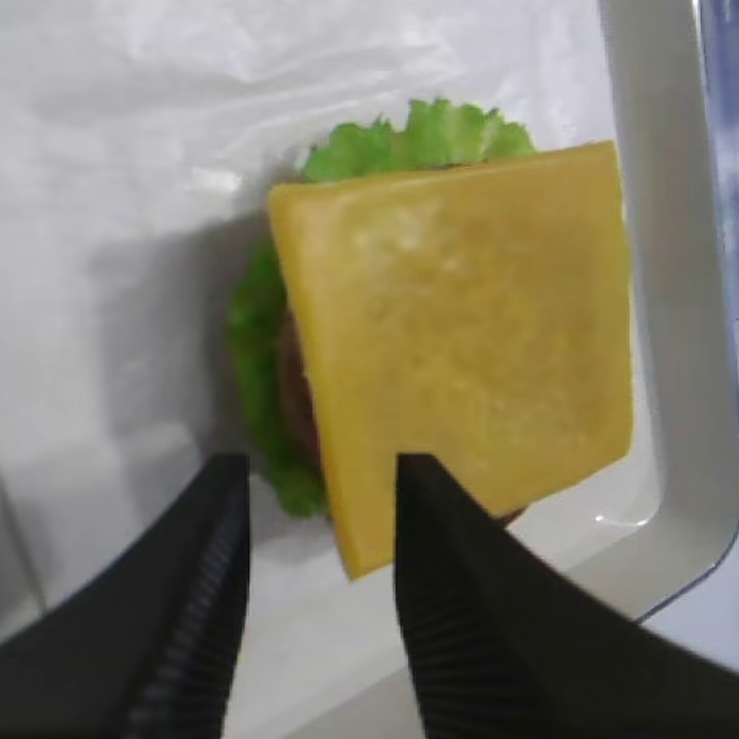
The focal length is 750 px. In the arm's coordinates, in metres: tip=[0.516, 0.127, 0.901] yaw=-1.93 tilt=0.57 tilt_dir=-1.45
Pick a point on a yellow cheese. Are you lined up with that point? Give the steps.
Yellow cheese: at (459, 296)
Going straight down, the gripper lands at: (170, 416)
Error right in the image ≈ 0.050 m
Error up in the image ≈ 0.031 m
Image right, in the arm's axes = (cos(yaw), sin(yaw)) = (cos(-1.93), sin(-1.93)) = (-0.352, -0.936)
Image up, in the arm's axes = (-sin(yaw), cos(yaw)) = (0.936, -0.352)
Move = error right × image right + error up × image up = 0.050 × (-0.352, -0.936) + 0.031 × (0.936, -0.352) = (0.011, -0.058) m
New position = tip + move = (0.516, 0.127) + (0.011, -0.058) = (0.527, 0.069) m
Length of the move = √(0.011² + (-0.058)²) = 0.059 m
Lined up (within 0.02 m)? 0.059 ≥ 0.02, so no
